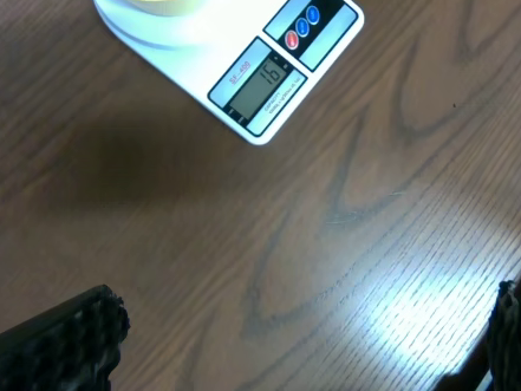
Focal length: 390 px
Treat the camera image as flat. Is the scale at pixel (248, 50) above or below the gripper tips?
In the camera image, the scale at pixel (248, 50) is above the gripper tips.
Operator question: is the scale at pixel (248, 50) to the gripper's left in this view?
Yes
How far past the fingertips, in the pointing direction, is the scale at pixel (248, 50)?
About 26.3 cm along the axis.
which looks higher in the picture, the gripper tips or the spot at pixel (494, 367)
In the picture, the gripper tips appear higher than the spot at pixel (494, 367).
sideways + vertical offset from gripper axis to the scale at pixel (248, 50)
Go 5.2 cm to the left and 2.8 cm up.
